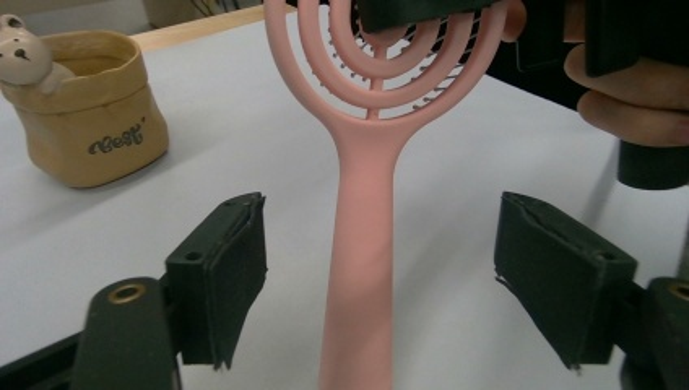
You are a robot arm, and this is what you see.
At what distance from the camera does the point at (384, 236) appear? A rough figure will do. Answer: About 0.12 m from the camera.
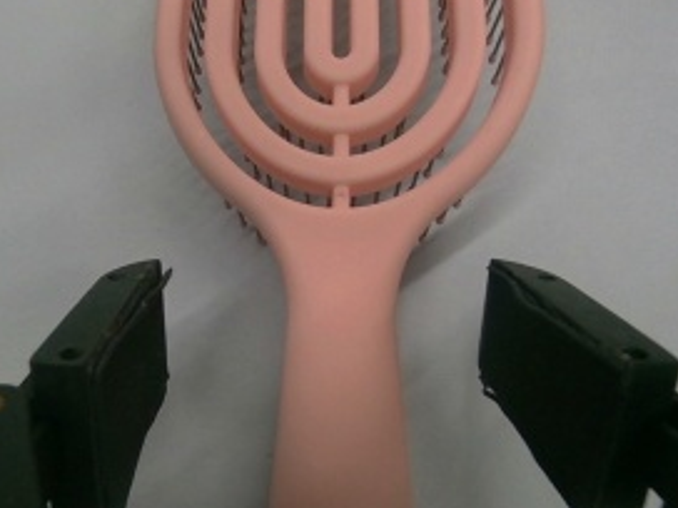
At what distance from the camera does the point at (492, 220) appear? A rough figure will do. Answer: About 0.13 m from the camera.
